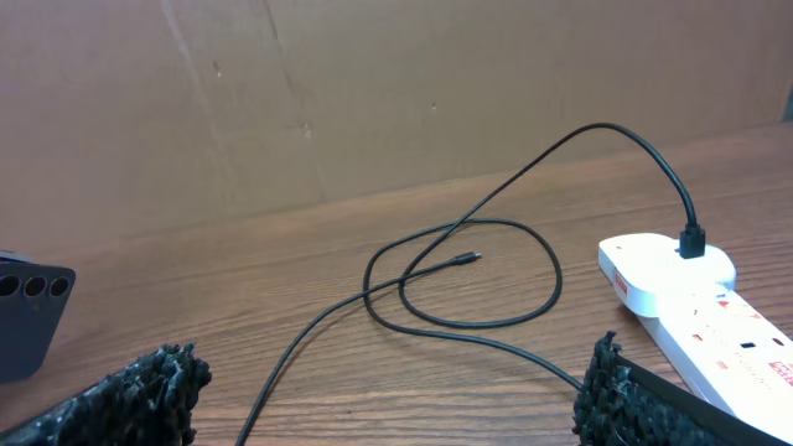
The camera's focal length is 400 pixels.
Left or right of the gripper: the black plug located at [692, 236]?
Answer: Right, as far as I can tell.
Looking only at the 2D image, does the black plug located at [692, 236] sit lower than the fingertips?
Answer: No.
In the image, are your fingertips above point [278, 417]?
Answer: Yes.
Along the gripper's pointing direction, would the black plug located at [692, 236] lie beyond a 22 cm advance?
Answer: no
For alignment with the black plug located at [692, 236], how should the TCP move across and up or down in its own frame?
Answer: It's 20.0 cm right and 4.9 cm down.
